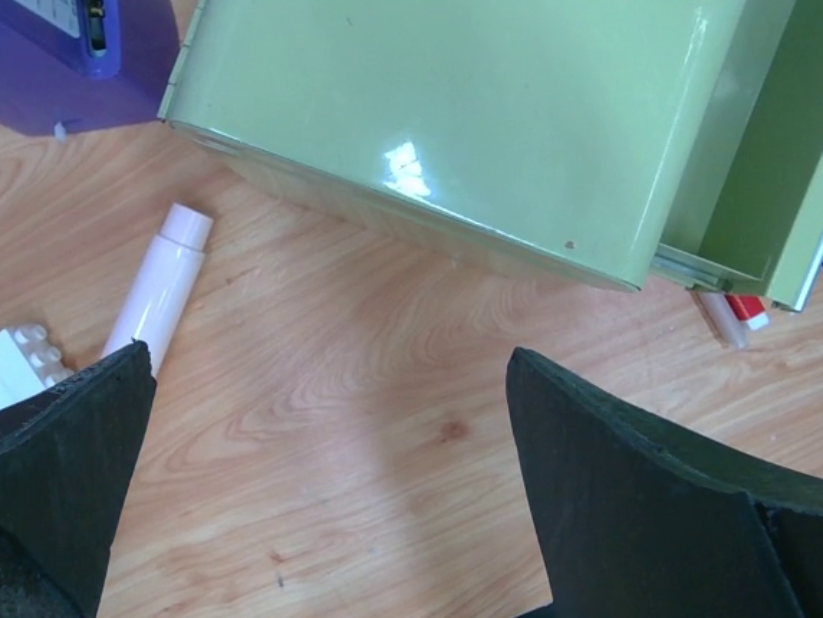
Quick one: lateral offset from the jaws to the pale cylindrical tube located at (163,286), in inches? No need to be exact. Say it as you would aloud.
left: four inches
Follow the gripper's pointing line: does it get within 1 inch of the olive-green drawer chest located at (463,78)? True or false?
false
How far away does the pale cylindrical tube located at (163,286) sit from the point where this was shot, in inches? No need to be exact. Say it as you would aloud.
fourteen inches
